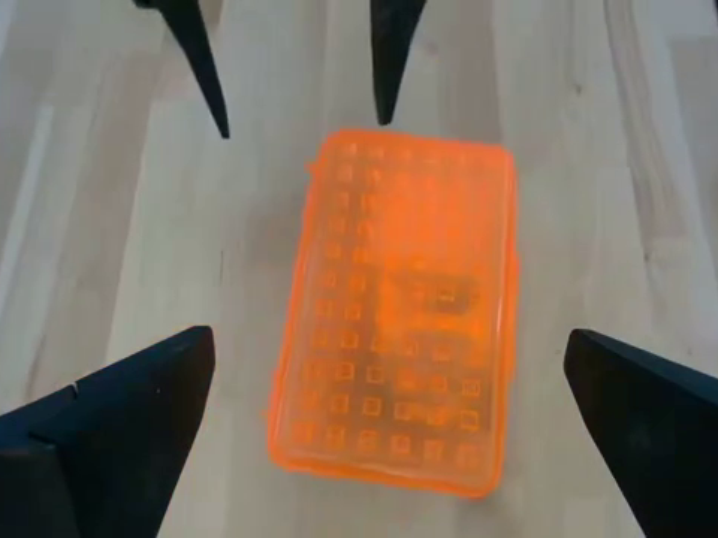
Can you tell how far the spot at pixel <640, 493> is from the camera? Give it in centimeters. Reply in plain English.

Along the camera's viewing axis, the spot at pixel <640, 493> is 8.6 cm out.

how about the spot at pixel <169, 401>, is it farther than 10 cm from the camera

no

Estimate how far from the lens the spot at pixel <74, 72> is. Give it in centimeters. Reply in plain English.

The spot at pixel <74, 72> has a depth from the camera of 40.2 cm.

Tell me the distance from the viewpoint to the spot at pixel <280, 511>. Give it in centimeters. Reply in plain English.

Along the camera's viewing axis, the spot at pixel <280, 511> is 29.9 cm out.

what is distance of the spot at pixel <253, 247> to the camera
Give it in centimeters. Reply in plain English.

The z-distance from the camera to the spot at pixel <253, 247> is 35.1 cm.

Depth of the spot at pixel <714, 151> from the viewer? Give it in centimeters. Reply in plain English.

The spot at pixel <714, 151> is at a depth of 38.0 cm.

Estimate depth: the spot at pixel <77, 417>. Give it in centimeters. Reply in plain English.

The estimated depth of the spot at pixel <77, 417> from the camera is 6.5 cm.

